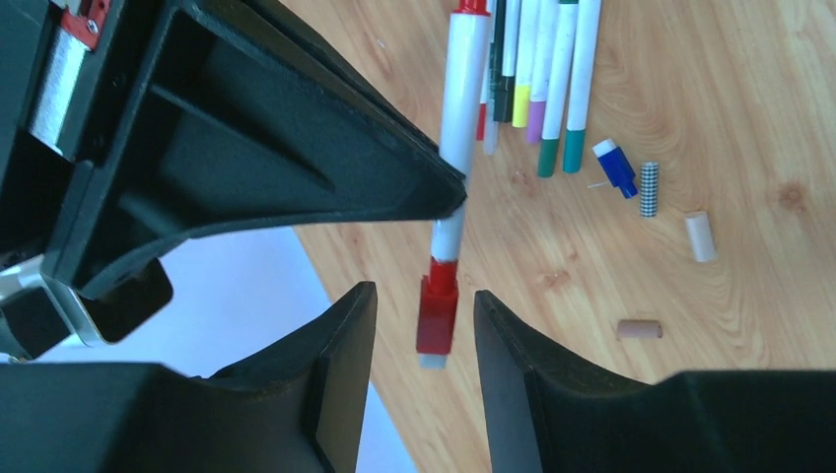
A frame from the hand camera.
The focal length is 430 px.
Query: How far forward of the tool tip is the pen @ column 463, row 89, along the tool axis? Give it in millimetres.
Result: About 17 millimetres, forward only.
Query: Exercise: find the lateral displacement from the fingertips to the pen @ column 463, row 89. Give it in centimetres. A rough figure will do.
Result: Approximately 1 centimetre to the right.
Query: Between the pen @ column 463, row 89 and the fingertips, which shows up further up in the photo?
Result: The pen @ column 463, row 89 is further up in the photo.
